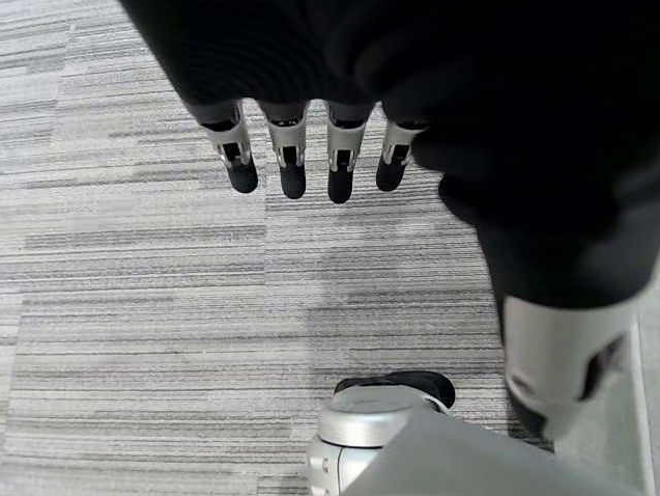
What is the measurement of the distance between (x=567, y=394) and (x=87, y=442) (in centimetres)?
70.1

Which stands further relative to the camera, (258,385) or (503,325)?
(258,385)

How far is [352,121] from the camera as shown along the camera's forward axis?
118 mm

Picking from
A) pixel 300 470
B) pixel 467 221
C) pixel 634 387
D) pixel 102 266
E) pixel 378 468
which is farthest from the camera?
pixel 102 266

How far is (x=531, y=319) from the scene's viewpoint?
9.4cm

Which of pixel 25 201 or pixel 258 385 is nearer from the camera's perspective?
pixel 258 385

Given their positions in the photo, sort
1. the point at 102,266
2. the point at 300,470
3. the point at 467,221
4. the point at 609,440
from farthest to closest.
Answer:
the point at 102,266, the point at 300,470, the point at 609,440, the point at 467,221

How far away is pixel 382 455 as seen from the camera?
18.3cm

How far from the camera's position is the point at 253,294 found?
0.567 metres

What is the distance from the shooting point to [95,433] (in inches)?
21.07

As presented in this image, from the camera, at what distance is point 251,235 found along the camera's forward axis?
0.595 metres

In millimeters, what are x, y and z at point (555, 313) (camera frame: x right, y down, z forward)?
(64, 19, 89)

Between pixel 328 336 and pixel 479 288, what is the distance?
26.3cm

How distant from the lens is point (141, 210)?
2.066 feet

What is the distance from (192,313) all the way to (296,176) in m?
0.458

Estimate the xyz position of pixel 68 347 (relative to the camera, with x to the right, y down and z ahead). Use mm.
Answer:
(-462, 176, 577)

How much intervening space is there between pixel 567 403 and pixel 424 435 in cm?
9.7

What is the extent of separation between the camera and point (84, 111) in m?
0.701

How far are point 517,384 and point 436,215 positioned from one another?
0.481 meters

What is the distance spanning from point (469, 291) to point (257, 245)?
376 millimetres

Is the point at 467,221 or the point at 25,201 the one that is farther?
the point at 25,201

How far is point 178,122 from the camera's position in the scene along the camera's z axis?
0.670m

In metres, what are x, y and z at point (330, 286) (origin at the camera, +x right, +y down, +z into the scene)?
(0.000, 0.068, 0.557)
